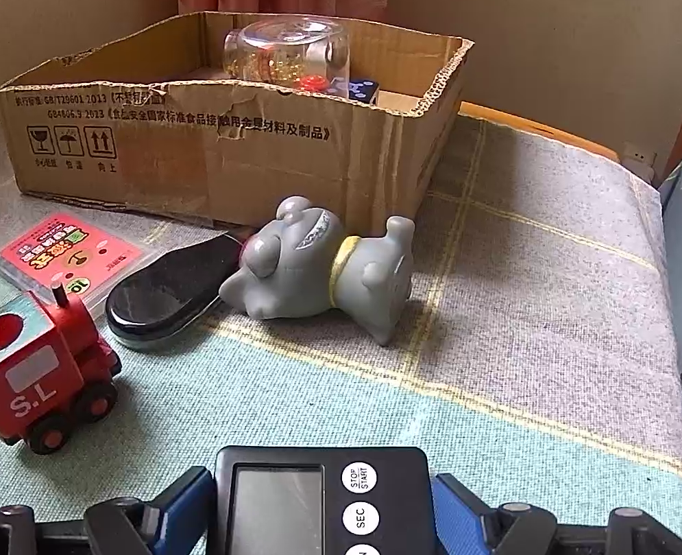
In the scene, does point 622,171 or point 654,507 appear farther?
point 622,171

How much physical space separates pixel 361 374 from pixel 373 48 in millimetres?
322

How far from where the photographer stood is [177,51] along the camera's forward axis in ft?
1.363

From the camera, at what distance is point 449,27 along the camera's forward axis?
1121 millimetres

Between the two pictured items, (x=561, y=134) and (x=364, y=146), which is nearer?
(x=364, y=146)

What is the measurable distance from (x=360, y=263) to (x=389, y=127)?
0.058 m

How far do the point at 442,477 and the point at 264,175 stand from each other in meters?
0.160

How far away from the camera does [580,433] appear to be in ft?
0.596

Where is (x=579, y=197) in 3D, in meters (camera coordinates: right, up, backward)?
(0.172, 0.063, -0.341)

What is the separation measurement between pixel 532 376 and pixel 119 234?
219mm

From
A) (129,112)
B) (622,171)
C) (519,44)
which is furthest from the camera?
(519,44)

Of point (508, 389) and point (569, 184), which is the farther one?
point (569, 184)

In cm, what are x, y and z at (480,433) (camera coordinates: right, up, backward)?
(5.2, -5.7, -17.9)

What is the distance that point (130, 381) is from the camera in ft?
0.604

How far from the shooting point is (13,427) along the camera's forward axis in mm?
136

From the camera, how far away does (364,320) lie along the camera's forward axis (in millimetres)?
201

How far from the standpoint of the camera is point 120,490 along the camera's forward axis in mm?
148

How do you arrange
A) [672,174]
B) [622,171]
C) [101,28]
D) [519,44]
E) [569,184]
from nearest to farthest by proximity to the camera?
[569,184]
[622,171]
[101,28]
[672,174]
[519,44]

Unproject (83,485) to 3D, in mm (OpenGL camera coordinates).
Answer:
(-88, -68, -147)

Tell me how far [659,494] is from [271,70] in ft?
0.782

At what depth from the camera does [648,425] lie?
18.7cm

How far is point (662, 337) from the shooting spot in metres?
0.232

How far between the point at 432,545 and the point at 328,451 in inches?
1.54
